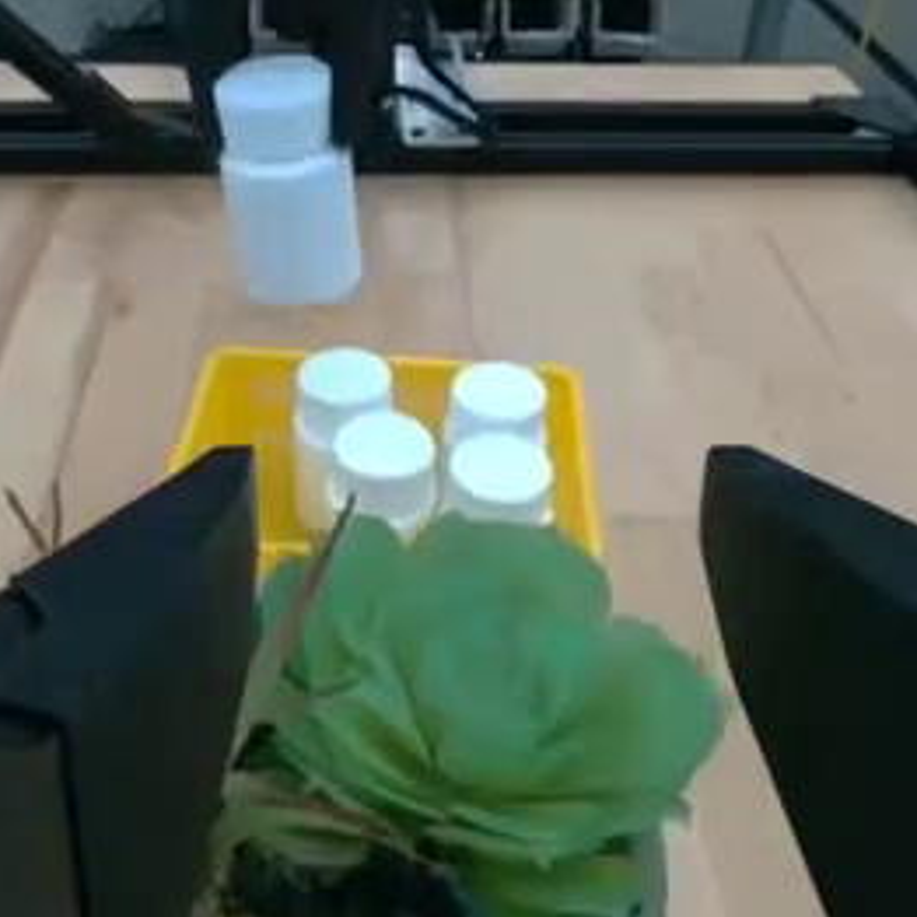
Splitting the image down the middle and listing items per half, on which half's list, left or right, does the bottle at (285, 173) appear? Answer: left
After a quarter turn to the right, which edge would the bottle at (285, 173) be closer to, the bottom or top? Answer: top
